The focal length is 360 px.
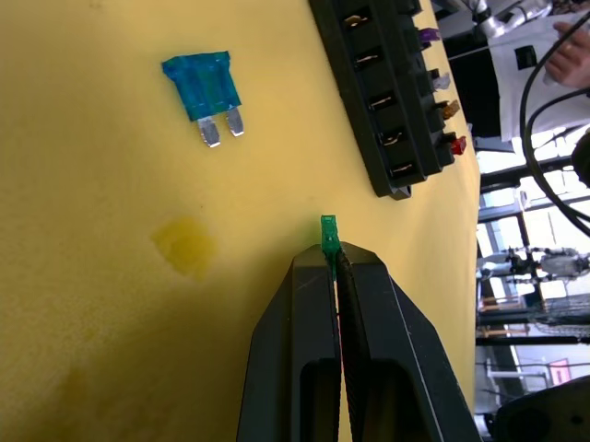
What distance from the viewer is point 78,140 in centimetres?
6.2

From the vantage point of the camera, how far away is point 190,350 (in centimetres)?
7.1

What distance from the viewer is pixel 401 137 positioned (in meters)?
0.151

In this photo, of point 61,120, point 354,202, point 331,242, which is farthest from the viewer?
point 354,202

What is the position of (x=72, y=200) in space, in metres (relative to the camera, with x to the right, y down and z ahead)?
(-0.036, -0.003, 0.060)

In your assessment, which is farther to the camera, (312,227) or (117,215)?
(312,227)

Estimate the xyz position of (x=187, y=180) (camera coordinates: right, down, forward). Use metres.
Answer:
(-0.022, -0.008, 0.077)

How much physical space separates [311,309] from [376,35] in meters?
0.117

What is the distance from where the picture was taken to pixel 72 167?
61 mm

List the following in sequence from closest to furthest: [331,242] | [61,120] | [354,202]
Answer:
[61,120] → [331,242] → [354,202]

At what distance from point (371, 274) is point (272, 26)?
89 millimetres

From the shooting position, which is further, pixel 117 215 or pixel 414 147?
pixel 414 147

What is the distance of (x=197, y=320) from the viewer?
7.3 centimetres

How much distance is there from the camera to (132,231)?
67mm

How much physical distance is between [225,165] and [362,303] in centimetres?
4.4

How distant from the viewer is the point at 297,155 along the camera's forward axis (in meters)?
0.112

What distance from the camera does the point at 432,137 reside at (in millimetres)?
150

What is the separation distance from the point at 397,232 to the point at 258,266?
0.104 metres

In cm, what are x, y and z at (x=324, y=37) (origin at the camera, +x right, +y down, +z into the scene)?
(1.2, -7.2, 14.4)

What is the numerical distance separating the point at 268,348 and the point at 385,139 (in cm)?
11.2

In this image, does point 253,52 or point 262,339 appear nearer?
point 262,339

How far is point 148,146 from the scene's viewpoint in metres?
0.071

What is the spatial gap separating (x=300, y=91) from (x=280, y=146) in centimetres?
2.9
